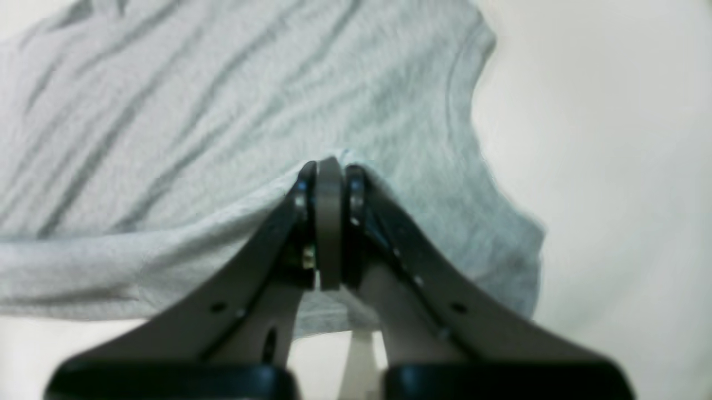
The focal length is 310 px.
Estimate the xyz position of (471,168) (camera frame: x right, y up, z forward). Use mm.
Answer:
(83, 23, 220)

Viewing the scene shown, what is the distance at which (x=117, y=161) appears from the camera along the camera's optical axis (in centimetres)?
27.8

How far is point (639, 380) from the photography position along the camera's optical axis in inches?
6.76

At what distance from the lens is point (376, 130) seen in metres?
0.240

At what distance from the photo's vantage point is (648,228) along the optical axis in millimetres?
187

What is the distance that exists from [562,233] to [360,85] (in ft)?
0.600

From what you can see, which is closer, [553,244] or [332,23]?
[553,244]

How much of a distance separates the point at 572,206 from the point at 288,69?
0.246 meters

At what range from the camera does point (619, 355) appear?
17.6cm

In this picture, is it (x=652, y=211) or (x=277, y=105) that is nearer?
(x=652, y=211)

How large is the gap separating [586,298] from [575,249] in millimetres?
30

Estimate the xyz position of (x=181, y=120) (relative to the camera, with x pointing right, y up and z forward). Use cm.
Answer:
(-15.8, 7.2, 27.6)

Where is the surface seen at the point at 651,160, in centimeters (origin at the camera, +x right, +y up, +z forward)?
(19.0, 2.6, 19.4)

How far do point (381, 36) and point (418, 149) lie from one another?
0.112 meters

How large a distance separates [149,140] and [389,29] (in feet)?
0.780

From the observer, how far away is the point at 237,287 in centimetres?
6.5

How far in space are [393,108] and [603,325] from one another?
7.92 inches

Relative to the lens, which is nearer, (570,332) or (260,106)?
(570,332)

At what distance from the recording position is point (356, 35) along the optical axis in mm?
269

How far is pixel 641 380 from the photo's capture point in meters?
0.171

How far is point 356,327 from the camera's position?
213mm
